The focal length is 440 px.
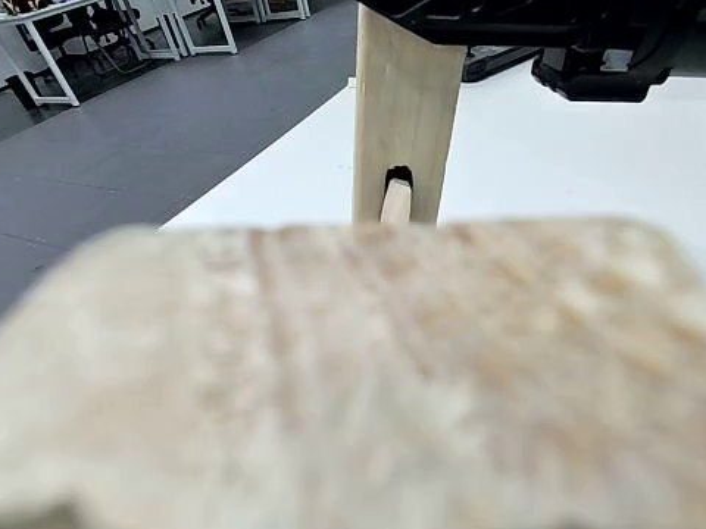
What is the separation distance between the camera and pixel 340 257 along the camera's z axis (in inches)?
2.95

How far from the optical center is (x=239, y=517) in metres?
0.045

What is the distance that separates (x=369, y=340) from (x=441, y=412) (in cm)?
1.5

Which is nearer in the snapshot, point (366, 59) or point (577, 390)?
point (577, 390)

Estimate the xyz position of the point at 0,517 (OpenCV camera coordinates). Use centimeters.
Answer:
(-3.4, 2.5, 4.4)

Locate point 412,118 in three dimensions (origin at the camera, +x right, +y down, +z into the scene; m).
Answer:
(0.021, -0.051, 0.161)

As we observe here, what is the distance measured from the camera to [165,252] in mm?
75

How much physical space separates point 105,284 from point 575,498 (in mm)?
68

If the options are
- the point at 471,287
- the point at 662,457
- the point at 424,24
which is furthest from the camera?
the point at 424,24

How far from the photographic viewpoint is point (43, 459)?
4.8 cm

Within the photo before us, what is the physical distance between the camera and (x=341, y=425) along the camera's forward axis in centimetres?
5.0

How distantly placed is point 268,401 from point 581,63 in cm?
15.2

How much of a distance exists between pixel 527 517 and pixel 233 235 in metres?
0.061

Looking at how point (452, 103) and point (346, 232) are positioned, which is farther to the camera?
point (452, 103)

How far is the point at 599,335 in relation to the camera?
0.197ft

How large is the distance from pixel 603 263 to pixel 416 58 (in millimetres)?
100

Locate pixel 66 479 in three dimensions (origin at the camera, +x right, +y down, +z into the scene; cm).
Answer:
(-2.9, 2.2, 4.6)

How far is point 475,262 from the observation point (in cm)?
7.4

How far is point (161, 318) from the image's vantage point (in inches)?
2.52

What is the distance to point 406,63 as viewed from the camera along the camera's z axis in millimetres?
152

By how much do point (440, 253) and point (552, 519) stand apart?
4.5 cm

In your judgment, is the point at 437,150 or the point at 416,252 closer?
the point at 416,252

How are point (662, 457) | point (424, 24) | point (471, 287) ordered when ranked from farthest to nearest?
1. point (424, 24)
2. point (471, 287)
3. point (662, 457)
